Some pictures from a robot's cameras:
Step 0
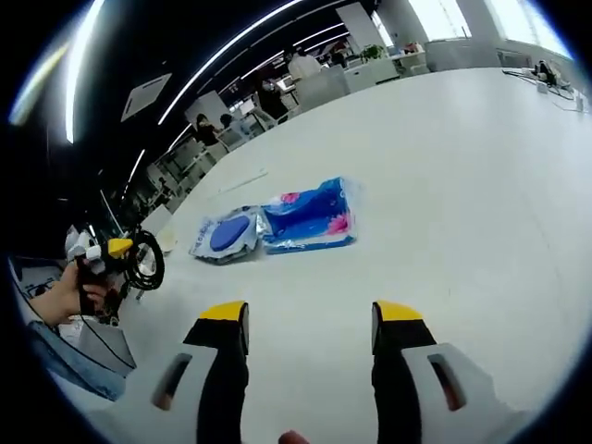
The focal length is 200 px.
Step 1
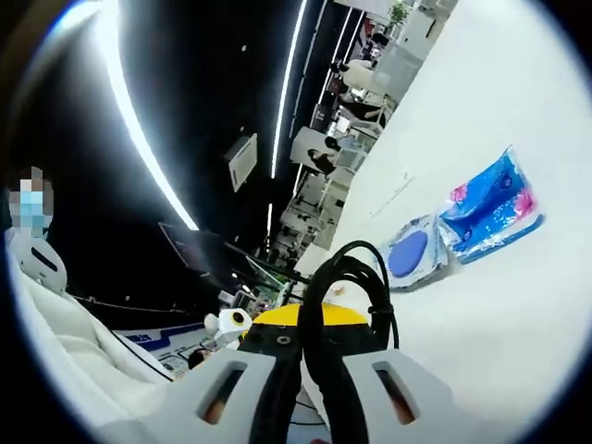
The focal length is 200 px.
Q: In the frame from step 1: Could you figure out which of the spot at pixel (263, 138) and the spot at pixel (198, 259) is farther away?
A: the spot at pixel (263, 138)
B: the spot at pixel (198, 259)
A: A: the spot at pixel (263, 138)
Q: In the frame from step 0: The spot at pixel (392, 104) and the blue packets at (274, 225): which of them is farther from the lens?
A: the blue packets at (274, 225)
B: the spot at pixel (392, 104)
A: B: the spot at pixel (392, 104)
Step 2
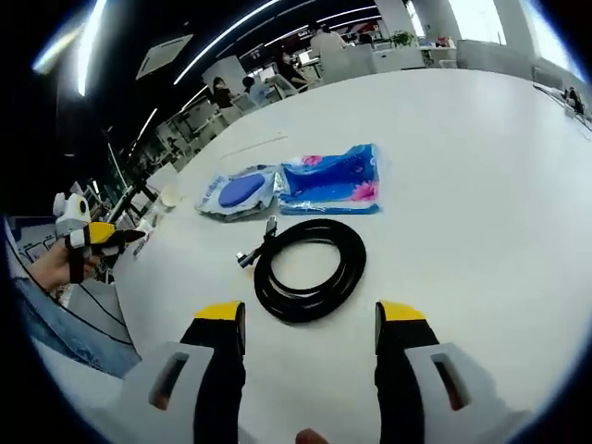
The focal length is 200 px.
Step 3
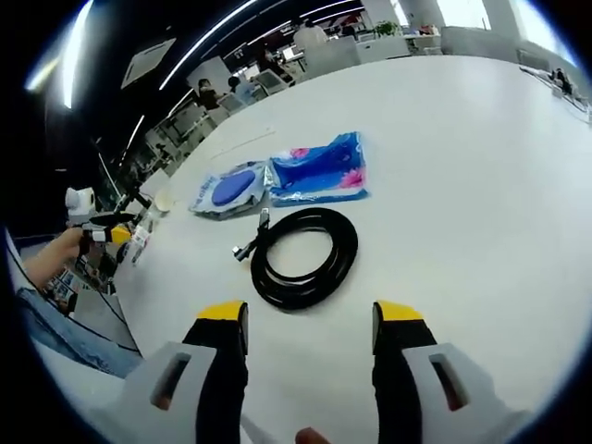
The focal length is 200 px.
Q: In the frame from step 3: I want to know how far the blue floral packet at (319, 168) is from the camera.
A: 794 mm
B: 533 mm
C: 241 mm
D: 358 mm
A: C: 241 mm
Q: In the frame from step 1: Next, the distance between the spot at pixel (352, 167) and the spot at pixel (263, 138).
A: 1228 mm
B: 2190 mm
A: B: 2190 mm
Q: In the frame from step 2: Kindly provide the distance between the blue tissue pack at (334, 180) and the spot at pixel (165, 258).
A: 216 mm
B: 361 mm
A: B: 361 mm
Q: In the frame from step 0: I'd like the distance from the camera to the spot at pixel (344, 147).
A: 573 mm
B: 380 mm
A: B: 380 mm
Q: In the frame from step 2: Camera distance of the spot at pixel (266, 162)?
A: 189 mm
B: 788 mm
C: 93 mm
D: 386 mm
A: D: 386 mm
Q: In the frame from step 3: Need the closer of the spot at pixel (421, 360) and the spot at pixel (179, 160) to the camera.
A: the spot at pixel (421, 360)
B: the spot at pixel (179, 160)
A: A: the spot at pixel (421, 360)
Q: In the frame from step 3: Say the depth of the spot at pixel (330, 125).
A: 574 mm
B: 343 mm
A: B: 343 mm
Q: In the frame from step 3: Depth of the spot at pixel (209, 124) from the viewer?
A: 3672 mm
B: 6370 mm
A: A: 3672 mm
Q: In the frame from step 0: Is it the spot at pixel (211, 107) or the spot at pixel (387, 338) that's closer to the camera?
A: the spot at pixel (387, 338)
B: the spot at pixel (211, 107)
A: A: the spot at pixel (387, 338)
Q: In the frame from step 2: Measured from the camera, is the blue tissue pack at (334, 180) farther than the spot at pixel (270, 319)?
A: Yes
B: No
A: A: Yes
